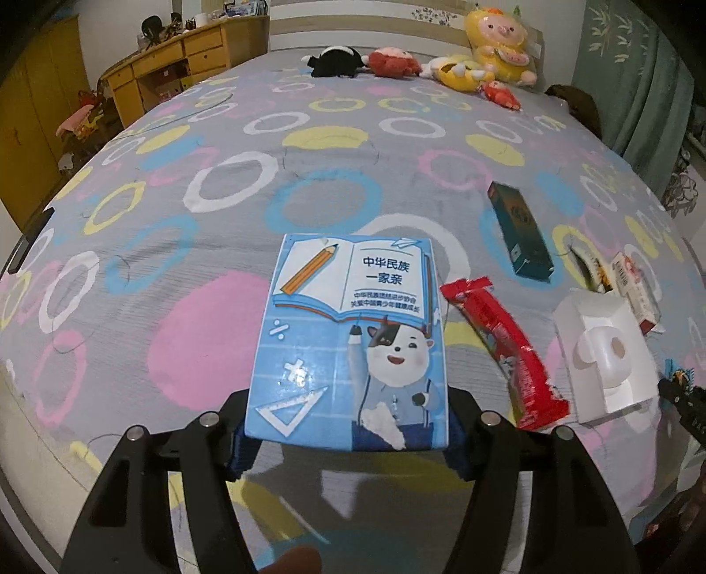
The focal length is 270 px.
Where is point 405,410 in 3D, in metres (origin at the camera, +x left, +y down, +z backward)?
(-0.016, 0.033, -0.074)

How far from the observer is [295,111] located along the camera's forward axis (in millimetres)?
390

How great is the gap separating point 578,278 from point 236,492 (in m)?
0.33

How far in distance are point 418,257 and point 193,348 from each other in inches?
5.77

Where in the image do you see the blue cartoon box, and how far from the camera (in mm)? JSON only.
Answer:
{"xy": [351, 338], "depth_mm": 85}

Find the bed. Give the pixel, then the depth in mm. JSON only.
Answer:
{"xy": [221, 190], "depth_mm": 249}

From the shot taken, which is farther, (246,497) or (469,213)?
(469,213)

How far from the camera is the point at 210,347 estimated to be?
155mm

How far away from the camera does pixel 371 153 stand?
0.957ft

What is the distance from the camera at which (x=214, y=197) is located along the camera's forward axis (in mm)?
242

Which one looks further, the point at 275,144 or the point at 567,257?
the point at 275,144

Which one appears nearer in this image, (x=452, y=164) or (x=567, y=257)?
(x=567, y=257)

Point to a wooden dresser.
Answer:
(177, 58)

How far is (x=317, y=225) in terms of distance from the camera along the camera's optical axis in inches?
8.52

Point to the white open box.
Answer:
(607, 353)

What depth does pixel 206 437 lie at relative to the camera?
63mm

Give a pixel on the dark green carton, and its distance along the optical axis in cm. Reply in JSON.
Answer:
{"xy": [521, 232], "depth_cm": 20.0}

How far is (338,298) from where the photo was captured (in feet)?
0.30

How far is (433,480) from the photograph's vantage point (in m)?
0.12

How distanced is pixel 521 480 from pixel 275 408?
150 millimetres

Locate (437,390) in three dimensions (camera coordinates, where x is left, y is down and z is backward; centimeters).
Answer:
(-2.7, 2.9, -7.7)

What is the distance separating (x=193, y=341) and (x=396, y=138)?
34.0 centimetres

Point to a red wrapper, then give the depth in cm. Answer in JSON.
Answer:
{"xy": [503, 345], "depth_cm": 13.9}
